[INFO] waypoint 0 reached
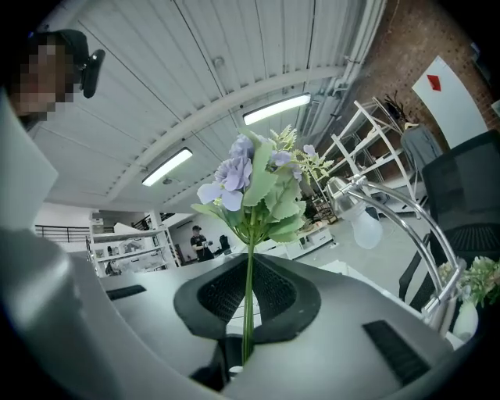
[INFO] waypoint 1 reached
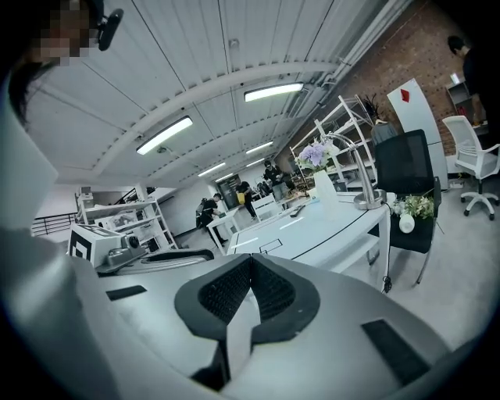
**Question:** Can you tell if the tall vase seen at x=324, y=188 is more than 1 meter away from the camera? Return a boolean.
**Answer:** False

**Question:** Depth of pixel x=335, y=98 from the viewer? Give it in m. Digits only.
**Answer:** 2.05

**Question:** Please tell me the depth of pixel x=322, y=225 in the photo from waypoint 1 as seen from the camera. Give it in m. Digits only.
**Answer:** 0.44

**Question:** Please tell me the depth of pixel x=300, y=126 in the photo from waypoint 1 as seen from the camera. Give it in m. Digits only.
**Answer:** 3.95

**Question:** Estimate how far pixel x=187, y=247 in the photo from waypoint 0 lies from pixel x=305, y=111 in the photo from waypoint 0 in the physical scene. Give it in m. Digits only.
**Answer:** 6.01

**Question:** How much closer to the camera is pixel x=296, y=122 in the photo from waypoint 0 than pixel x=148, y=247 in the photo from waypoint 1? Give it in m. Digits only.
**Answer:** 0.84

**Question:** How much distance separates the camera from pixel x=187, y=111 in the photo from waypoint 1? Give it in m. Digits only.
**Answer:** 1.77

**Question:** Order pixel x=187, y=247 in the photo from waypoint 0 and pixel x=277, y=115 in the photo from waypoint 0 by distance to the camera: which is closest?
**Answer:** pixel x=277, y=115 in the photo from waypoint 0

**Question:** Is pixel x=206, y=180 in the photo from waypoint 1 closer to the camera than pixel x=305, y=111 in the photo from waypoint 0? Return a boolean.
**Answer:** False

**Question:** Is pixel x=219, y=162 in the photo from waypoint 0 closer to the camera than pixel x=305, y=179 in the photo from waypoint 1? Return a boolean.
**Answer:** True

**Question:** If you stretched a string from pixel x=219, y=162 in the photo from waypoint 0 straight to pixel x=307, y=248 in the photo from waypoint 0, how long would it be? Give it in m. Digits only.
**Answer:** 2.96

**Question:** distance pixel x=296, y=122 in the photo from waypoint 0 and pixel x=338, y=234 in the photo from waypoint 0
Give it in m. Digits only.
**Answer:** 2.90

